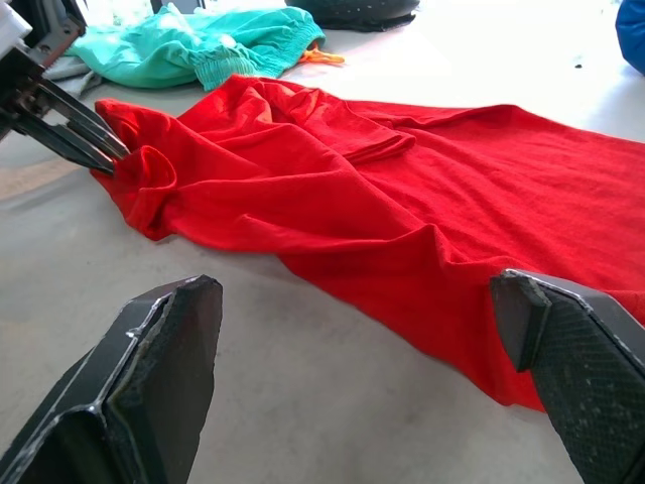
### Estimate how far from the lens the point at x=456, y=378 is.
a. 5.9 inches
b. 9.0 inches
a. 5.9 inches

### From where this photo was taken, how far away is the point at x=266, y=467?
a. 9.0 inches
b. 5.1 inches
b. 5.1 inches

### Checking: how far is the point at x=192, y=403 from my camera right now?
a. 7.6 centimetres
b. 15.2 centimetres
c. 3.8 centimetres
a. 7.6 centimetres

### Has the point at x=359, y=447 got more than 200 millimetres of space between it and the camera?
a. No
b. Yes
a. No

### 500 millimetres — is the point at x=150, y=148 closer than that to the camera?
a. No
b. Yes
b. Yes

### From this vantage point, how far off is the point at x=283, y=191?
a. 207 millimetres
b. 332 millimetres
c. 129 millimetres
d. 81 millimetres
a. 207 millimetres

